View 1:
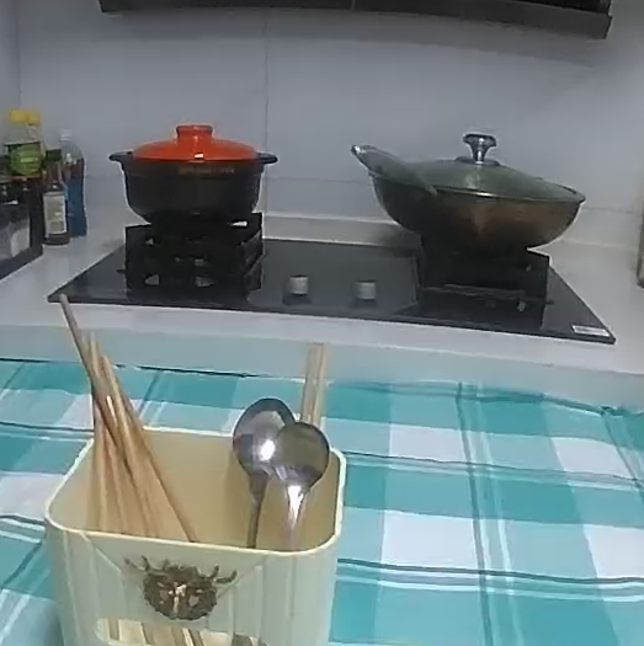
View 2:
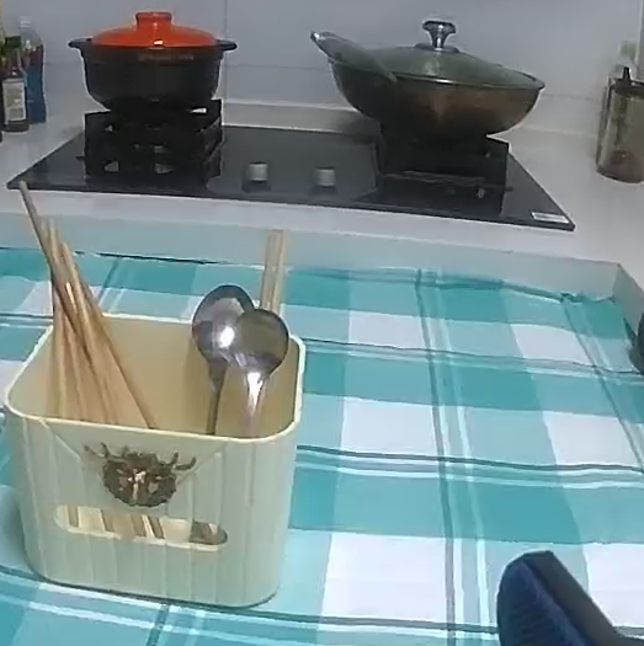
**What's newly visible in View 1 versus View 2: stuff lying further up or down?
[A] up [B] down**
A

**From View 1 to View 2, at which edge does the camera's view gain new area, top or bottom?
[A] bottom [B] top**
A

